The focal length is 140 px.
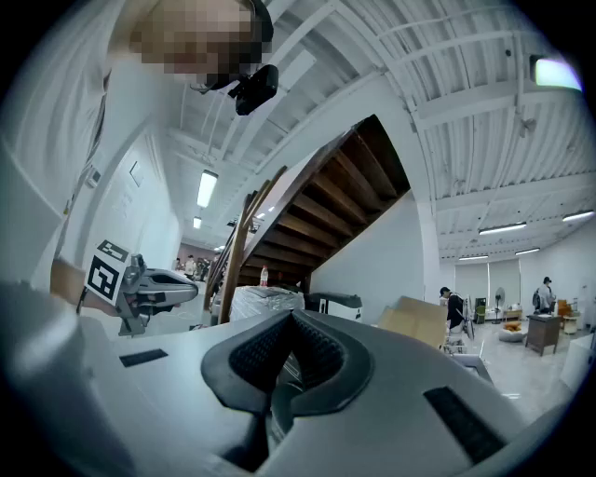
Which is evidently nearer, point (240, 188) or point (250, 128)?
point (250, 128)

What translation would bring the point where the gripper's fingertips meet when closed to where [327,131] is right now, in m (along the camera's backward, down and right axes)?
(-0.832, -0.900, 0.246)

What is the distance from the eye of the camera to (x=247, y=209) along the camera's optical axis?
192.8 centimetres

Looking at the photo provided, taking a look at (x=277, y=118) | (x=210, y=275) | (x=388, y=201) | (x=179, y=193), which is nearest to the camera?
(x=277, y=118)

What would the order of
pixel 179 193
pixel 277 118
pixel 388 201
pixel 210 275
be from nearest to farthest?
pixel 277 118 < pixel 388 201 < pixel 179 193 < pixel 210 275

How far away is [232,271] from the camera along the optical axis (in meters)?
1.732

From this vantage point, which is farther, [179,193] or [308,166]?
[179,193]

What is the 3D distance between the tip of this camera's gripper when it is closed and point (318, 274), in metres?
2.307

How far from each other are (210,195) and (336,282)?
2.331 m

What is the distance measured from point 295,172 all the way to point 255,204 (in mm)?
652

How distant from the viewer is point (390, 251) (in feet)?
5.280

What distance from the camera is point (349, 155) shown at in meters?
1.159

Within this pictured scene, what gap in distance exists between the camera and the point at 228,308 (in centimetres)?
162.3

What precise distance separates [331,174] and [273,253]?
119.9 centimetres

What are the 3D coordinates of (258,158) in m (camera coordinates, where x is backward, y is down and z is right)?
(-1.561, -0.990, -0.473)

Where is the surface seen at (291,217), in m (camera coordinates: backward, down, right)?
(-1.533, -0.240, -0.055)

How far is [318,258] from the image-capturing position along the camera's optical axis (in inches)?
91.40

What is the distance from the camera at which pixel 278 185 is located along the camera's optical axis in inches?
62.09

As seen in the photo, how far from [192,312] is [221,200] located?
98.56 inches

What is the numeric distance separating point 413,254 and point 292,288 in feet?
5.692

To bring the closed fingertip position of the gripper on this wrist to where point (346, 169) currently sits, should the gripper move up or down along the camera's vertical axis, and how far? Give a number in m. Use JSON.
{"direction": "up", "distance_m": 0.693}

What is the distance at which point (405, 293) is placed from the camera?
1375 mm

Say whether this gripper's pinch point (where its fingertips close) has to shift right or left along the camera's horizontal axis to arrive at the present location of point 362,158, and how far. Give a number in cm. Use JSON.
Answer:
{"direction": "right", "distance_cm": 63.3}

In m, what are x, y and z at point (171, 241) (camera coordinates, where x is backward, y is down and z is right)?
(-2.943, 0.060, -3.237)

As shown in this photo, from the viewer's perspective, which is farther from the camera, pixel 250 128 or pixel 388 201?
pixel 388 201

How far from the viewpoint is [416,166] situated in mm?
1043

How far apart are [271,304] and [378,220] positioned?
171.1 centimetres
